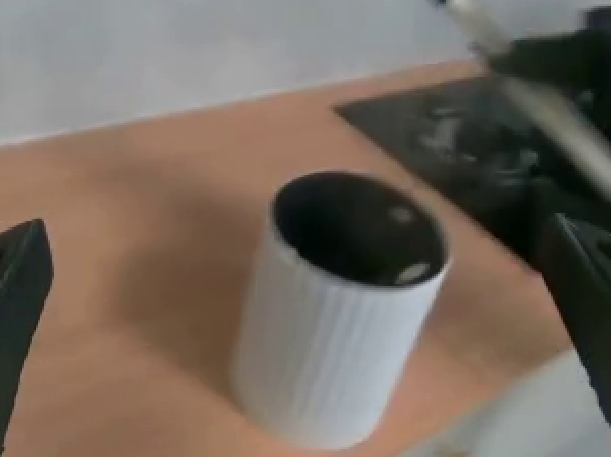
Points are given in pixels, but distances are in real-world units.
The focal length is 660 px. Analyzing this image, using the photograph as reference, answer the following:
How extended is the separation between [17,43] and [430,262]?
0.577m

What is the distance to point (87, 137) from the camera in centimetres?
86.1

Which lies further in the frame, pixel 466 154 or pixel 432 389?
pixel 466 154

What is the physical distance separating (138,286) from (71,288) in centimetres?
6.8

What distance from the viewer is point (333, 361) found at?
505 millimetres

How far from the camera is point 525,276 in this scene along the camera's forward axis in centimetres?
84.8

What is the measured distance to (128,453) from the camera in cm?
52.6

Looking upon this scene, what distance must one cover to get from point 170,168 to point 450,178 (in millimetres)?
417

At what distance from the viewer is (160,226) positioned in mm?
756

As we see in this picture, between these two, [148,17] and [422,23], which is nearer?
[148,17]

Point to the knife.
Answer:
(493, 39)

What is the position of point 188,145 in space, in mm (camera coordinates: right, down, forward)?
(-162, -115, 900)

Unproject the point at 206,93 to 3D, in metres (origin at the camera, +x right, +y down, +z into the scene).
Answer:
(-0.155, -0.211, 1.020)

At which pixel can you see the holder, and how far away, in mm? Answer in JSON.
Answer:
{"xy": [335, 335], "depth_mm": 488}

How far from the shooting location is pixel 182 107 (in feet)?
3.306

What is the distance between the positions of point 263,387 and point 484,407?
0.855ft

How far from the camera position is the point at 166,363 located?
0.607 m

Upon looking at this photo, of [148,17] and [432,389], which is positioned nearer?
[432,389]

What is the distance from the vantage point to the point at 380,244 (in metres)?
0.536
